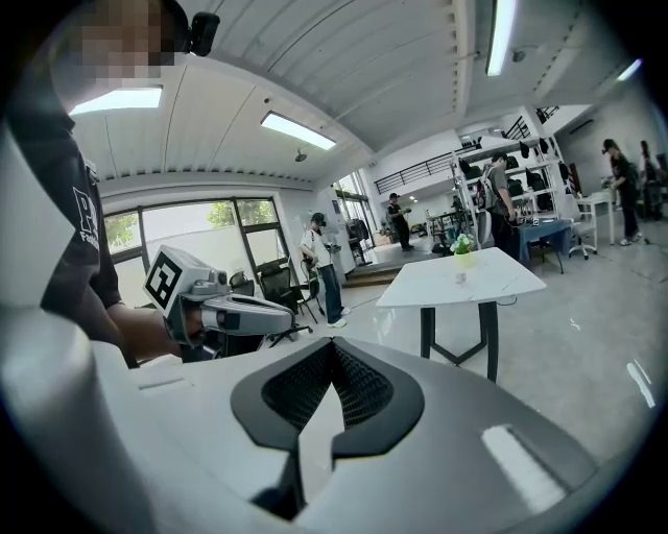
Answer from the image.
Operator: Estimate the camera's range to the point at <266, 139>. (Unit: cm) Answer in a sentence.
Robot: The distance from the camera to the point at <266, 139> is 188.0 cm.
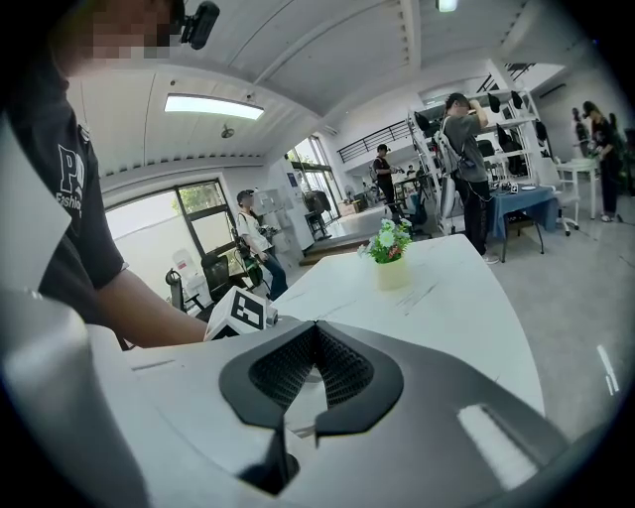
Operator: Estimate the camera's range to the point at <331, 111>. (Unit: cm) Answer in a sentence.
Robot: The distance from the camera to the point at <331, 111> is 215.2 cm.
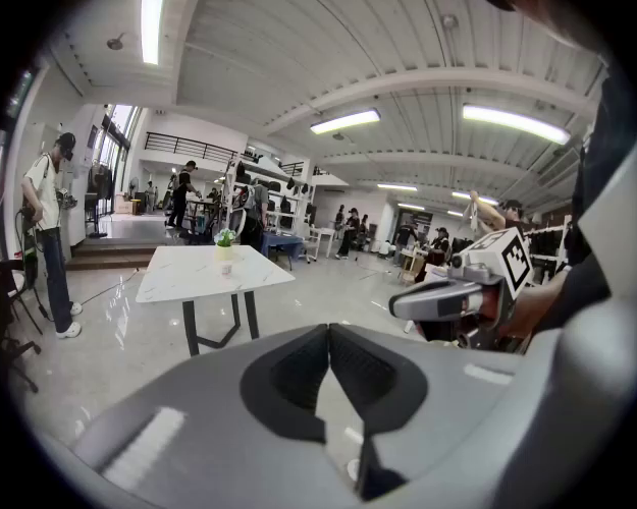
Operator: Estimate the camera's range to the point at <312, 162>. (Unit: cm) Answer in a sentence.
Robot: The distance from the camera to the point at <312, 162> is 399.7 cm.
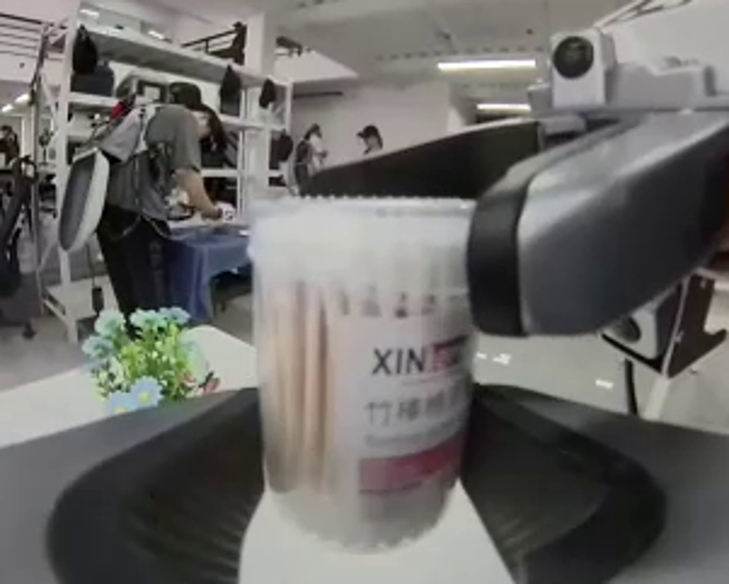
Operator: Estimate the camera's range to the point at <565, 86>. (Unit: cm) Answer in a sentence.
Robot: The distance from the camera to the point at <565, 86> is 12.6 cm.
